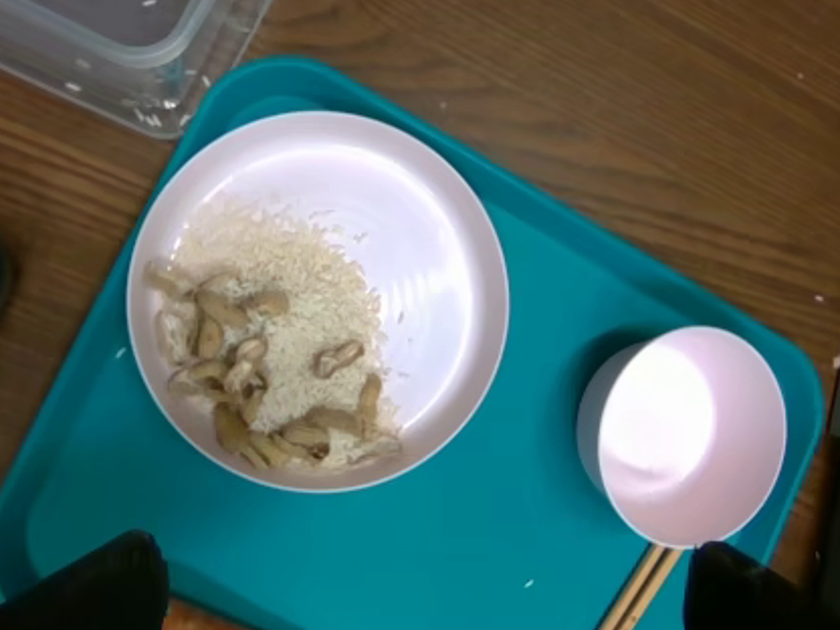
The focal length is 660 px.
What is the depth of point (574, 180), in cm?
38.0
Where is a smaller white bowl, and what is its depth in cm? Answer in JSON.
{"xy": [683, 402], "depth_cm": 39.6}
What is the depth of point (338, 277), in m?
0.333
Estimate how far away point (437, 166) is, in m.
0.333
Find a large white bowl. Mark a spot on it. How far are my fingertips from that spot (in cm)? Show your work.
Where the fingertips would meet: pixel (421, 567), depth ≈ 9.5 cm
Large white bowl: pixel (334, 164), depth ≈ 33.1 cm
Ahead = object depth − fingertip depth = 33.1 − 9.5 = 23.6 cm
Right of the fingertips ≈ -4.7 cm
Down from the fingertips ≈ -12.0 cm
Distance = √(ahead² + right² + down²) = √(23.6² + (-4.7)² + (-12.0)²) = 26.9 cm
